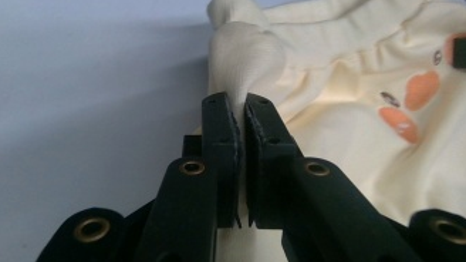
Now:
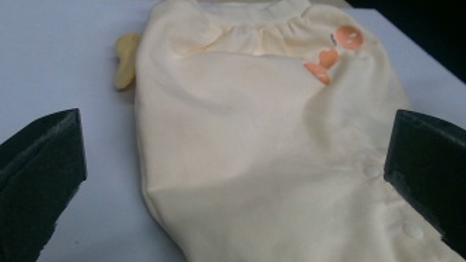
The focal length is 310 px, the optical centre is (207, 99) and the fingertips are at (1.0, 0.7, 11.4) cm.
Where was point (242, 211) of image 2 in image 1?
out of view
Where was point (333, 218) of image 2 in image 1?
out of view
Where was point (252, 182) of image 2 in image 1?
out of view
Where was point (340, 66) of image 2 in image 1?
[438, 101]
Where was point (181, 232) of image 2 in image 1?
out of view
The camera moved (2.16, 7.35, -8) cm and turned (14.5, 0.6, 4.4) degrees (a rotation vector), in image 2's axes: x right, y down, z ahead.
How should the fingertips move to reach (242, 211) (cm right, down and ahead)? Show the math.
Match in image 1: out of view, so can't triangulate
Depth ≈ 16.3 cm
Right of the camera = (x − centre x) × depth / focal length = (242 − 207) × 16.3 / 310 = 1.8 cm
Down from the camera = (y − centre y) × depth / focal length = (211 − 99) × 16.3 / 310 = 5.9 cm
Offset = (right, down, depth) − fingertips = (1.8, 5.9, 16.3) − (1.0, 0.7, 11.4) = (0.8, 5.2, 4.9) cm
Would closing now pinch that exact spot? no
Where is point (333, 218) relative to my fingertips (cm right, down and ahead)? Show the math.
Match in image 1: out of view, so can't triangulate
Depth ≈ 17.3 cm
Right of the camera = (x − centre x) × depth / focal length = (333 − 207) × 17.3 / 310 = 7.0 cm
Down from the camera = (y − centre y) × depth / focal length = (218 − 99) × 17.3 / 310 = 6.6 cm
Offset = (right, down, depth) − fingertips = (7.0, 6.6, 17.3) − (1.0, 0.7, 11.4) = (6.0, 5.9, 5.9) cm
Would closing now pinch that exact spot? no
